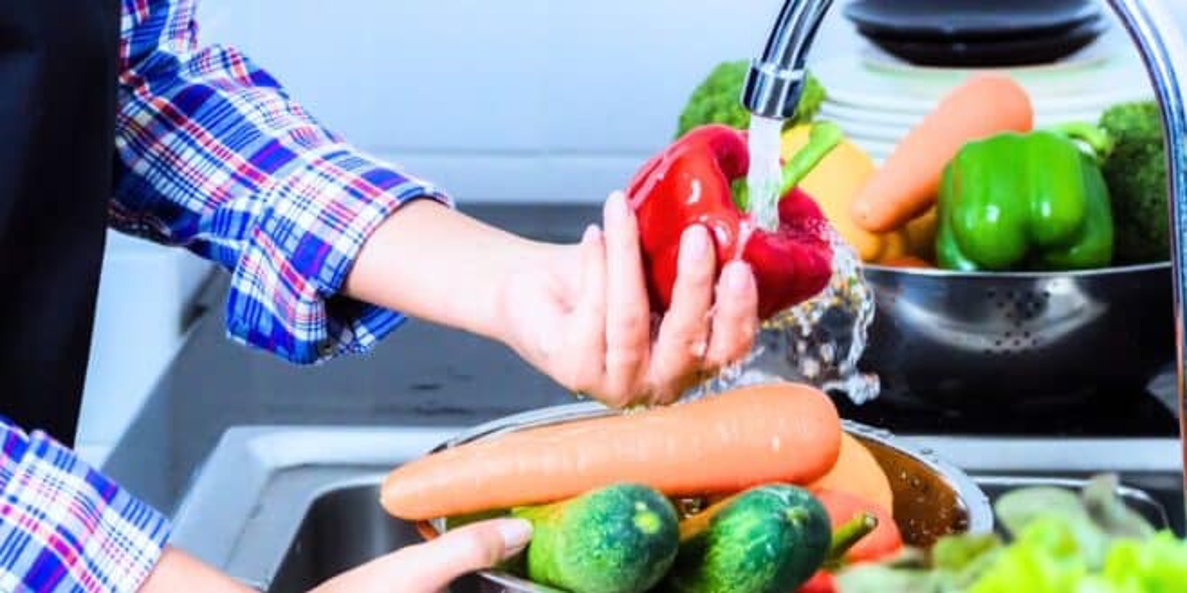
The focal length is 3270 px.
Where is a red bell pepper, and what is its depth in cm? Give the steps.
Position in the image: (727, 222)
Edge pixels: (635, 177), (830, 256)
Size in the image = sqrt((830 - 635)^2 + (256 - 177)^2) = 210 px
Physical size: about 9.2 cm
Depth = focal length * physical size / size in the image = 3270 * 9.2 / 210 = 143.3 cm
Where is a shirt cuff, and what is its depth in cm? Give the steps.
Position in the image: (318, 256)
Edge pixels: (273, 352), (365, 155)
Size in the image = sqrt((365 - 273)^2 + (352 - 155)^2) = 217 px
Physical size: about 10.5 cm
Depth = focal length * physical size / size in the image = 3270 * 10.5 / 217 = 158.2 cm
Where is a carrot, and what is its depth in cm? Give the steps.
Position in the image: (630, 455)
Edge pixels: (381, 491), (839, 426)
Size in the image = sqrt((839 - 381)^2 + (491 - 426)^2) = 463 px
Physical size: about 20.8 cm
Depth = focal length * physical size / size in the image = 3270 * 20.8 / 463 = 146.9 cm
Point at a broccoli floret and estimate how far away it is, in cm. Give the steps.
Position in the image: (1137, 182)
Edge pixels: (1131, 103), (1142, 262)
Size in the image = sqrt((1142 - 1131)^2 + (262 - 103)^2) = 159 px
Physical size: about 8.9 cm
Depth = focal length * physical size / size in the image = 3270 * 8.9 / 159 = 183.0 cm
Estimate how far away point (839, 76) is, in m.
2.091
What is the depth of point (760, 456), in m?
1.467
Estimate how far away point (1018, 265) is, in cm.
176.4
